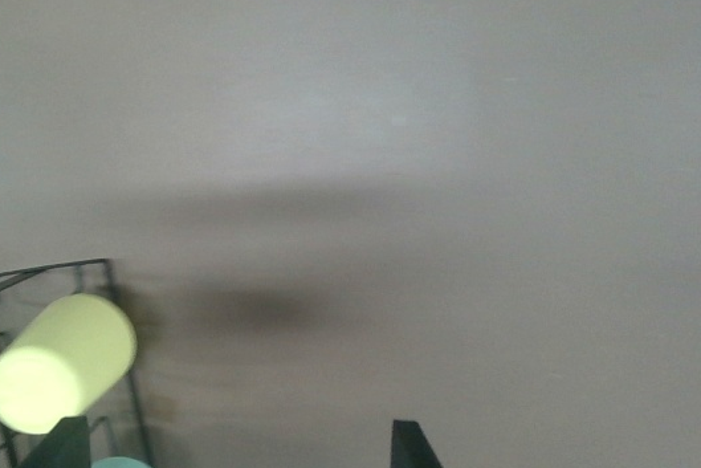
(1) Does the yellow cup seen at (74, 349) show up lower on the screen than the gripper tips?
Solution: no
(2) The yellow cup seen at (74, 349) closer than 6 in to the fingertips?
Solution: no
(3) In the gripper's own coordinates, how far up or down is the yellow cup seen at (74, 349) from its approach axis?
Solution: down: 1.1 in
